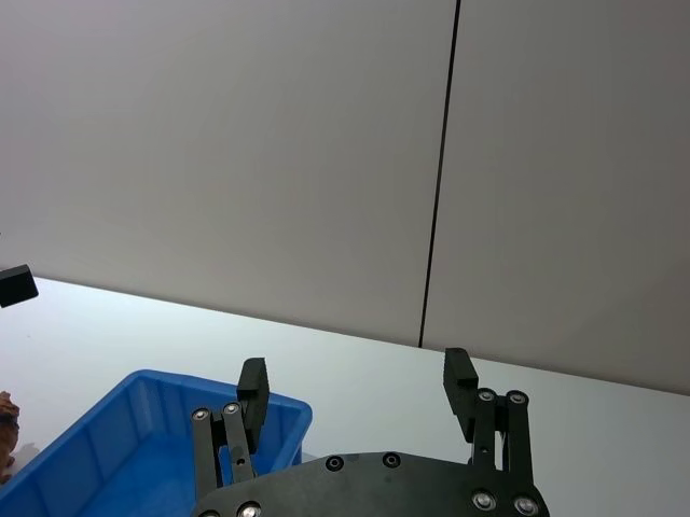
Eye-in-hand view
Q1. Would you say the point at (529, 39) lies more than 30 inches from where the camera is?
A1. no

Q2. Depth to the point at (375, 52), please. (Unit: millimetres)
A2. 456 millimetres

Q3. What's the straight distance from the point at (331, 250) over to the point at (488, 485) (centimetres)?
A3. 46.4 centimetres

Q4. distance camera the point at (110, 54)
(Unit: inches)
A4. 21.3 inches

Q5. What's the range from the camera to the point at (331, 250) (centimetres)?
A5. 56.2 centimetres

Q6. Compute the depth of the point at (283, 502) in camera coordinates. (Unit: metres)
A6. 0.104 metres

